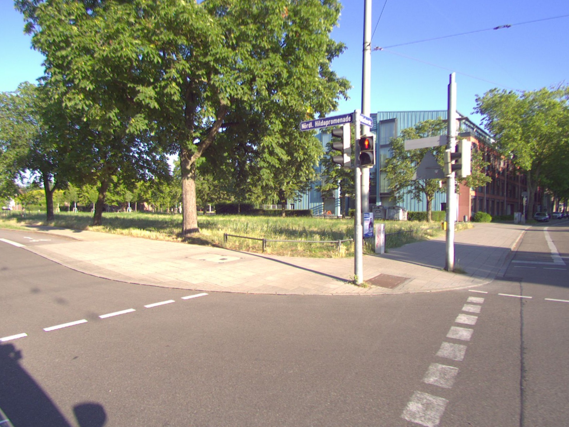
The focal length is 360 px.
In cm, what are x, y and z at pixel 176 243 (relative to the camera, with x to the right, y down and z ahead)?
(-390, 105, 1262)

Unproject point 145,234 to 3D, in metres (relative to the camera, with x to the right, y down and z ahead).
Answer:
(-6.30, 0.93, 15.71)

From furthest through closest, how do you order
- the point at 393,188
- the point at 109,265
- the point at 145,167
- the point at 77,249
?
1. the point at 393,188
2. the point at 145,167
3. the point at 77,249
4. the point at 109,265

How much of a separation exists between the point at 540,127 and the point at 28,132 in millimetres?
49208

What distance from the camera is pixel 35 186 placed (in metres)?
29.8

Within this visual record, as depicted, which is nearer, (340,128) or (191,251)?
(340,128)

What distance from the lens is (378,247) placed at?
11734 millimetres

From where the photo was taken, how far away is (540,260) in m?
11.7

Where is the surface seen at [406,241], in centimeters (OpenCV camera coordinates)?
(501, 112, 1526)

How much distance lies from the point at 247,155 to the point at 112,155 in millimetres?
8544

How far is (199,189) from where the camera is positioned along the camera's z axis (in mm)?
50097

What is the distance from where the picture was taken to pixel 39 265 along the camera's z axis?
27.8ft

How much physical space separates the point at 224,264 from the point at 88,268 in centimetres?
320

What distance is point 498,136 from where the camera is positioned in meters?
49.2

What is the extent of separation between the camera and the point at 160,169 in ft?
66.6

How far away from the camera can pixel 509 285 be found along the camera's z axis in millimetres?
7732

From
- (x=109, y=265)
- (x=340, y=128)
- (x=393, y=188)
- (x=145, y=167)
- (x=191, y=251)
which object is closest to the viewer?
(x=340, y=128)

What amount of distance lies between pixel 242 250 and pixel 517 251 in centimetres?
1087

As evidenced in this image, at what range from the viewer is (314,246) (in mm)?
11248

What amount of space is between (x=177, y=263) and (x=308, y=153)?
5.85 metres

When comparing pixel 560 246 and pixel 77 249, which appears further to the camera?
pixel 560 246

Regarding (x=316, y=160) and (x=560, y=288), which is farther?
(x=316, y=160)

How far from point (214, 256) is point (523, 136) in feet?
149
